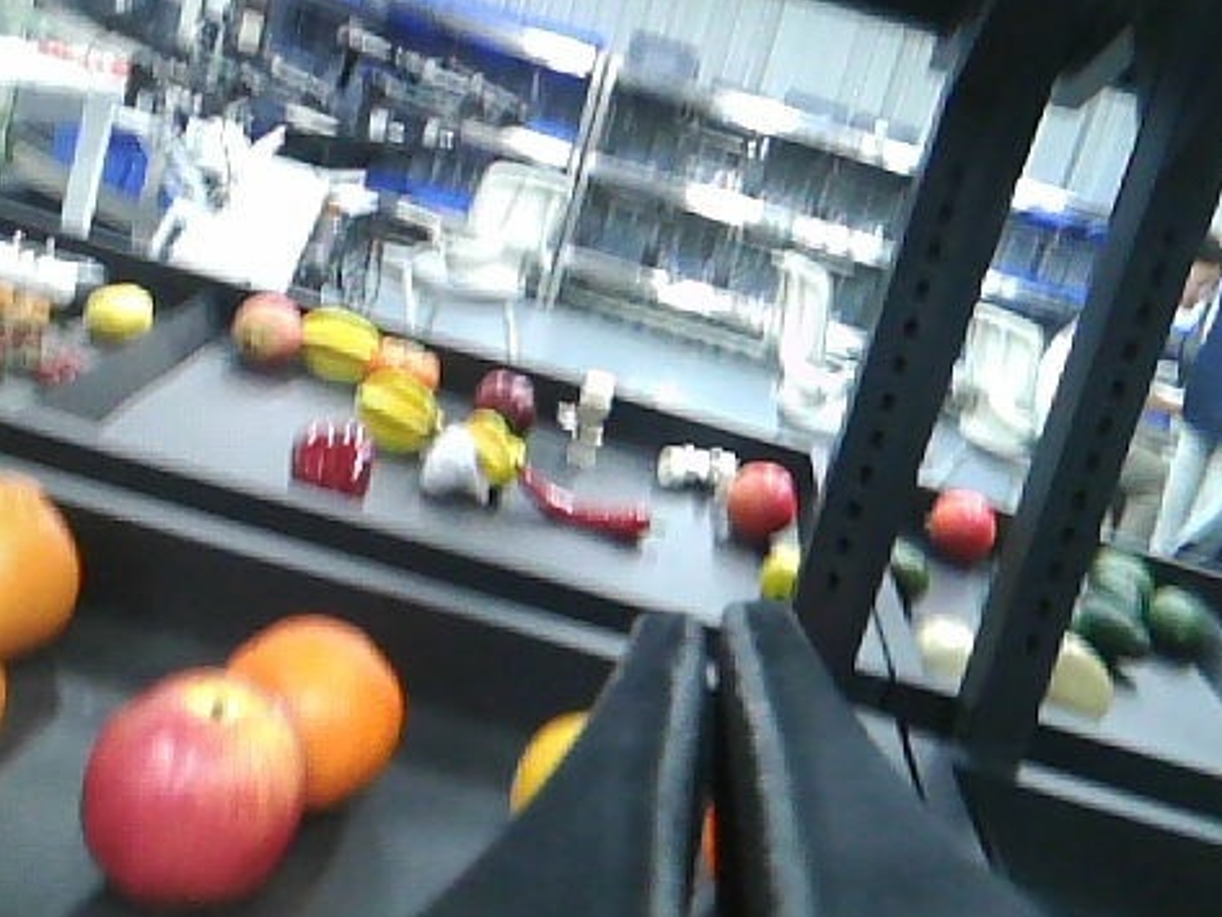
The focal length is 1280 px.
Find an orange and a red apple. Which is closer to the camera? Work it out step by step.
Orange: at (317, 700), depth ≈ 64.8 cm
Red apple: at (190, 786), depth ≈ 54.6 cm
Compare the depths: 54.6 < 64.8
Answer: red apple
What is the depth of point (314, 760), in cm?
64.1
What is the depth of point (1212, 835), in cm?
82.2
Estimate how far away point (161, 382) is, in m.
1.349
